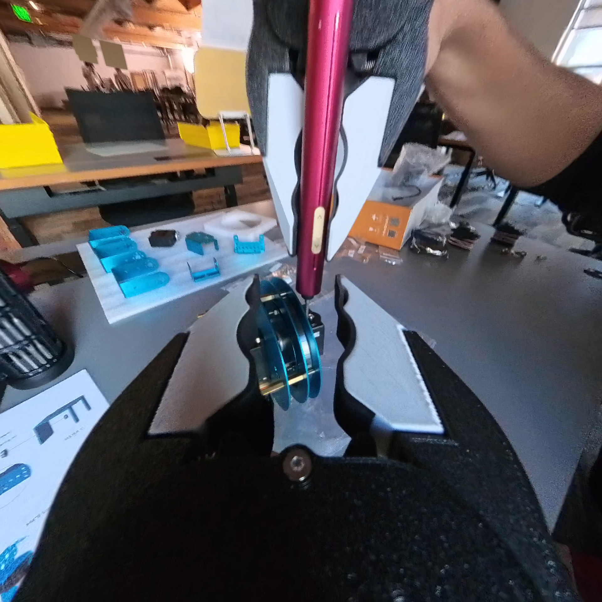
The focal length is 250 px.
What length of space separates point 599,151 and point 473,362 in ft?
0.756

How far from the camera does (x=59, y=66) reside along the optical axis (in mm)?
4959

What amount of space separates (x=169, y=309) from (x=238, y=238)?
0.198 m

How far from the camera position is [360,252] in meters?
0.504

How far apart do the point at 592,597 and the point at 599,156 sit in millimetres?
422

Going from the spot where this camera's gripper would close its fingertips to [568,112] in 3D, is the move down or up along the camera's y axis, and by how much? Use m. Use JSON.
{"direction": "up", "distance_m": 0.152}

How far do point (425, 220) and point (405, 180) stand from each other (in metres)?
0.113

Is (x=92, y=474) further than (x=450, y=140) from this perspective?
No

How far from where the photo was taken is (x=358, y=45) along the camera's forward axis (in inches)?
4.89

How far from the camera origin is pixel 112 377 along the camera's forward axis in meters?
0.274

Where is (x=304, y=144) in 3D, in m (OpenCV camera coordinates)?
(0.002, -0.087, 0.140)

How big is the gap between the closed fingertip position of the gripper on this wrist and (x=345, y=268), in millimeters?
323

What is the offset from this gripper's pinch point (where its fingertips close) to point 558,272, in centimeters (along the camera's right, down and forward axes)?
(48.6, -3.8, 32.4)

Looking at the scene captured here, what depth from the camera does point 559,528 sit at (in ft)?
0.941

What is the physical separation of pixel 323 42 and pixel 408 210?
0.405 m

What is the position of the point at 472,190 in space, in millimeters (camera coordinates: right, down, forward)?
(2459, -1576, 3611)

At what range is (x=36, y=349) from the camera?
251mm

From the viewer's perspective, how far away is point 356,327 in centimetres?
9.5

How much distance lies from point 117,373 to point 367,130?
326 millimetres

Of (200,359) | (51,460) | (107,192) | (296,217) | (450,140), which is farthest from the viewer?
(450,140)

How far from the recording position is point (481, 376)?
0.289m

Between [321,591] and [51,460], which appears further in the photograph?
[51,460]

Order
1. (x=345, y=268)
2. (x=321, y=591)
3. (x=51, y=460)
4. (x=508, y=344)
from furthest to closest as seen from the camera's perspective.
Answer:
(x=345, y=268)
(x=508, y=344)
(x=51, y=460)
(x=321, y=591)

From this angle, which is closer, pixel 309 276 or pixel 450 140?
pixel 309 276

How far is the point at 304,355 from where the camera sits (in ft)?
0.627

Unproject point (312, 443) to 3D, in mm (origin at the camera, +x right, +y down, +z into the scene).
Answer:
(10, 129, 228)

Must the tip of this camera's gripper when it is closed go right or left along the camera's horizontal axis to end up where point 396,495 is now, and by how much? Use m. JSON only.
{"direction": "right", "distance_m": 0.018}
